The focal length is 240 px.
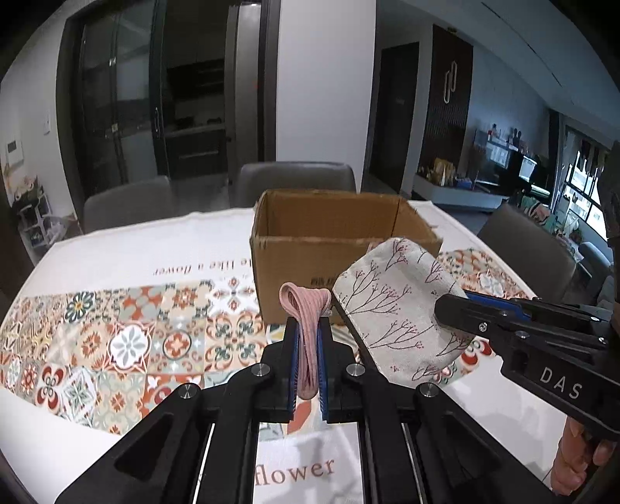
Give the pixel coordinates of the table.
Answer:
(97, 256)

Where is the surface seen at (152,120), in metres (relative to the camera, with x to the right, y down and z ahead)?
(-0.944, -0.873, 1.027)

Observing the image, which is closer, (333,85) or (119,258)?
(119,258)

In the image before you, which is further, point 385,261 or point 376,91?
point 376,91

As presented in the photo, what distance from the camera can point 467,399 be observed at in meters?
0.232

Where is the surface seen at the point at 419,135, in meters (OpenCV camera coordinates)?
(1.244, -1.423, 2.148)

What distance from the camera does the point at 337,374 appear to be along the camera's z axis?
3.04 inches

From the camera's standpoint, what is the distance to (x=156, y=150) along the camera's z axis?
1.152 meters

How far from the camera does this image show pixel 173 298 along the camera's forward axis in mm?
364

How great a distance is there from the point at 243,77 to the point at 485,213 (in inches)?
124.15

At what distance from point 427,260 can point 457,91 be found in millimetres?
2974

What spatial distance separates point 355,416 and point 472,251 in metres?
0.629

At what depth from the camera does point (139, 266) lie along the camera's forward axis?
426 mm

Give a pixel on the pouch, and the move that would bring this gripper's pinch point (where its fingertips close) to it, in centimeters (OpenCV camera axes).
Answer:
[399,306], offset (5.7, -0.8, 0.8)

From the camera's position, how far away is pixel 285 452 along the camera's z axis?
0.641ft

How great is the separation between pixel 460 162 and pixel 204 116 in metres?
3.455

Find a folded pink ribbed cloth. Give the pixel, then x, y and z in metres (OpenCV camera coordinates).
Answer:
(306, 310), at (-0.001, 0.021, 0.108)

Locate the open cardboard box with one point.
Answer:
(329, 236)

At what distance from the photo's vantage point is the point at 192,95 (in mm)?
2384

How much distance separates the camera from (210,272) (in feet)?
1.384

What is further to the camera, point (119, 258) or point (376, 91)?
point (376, 91)
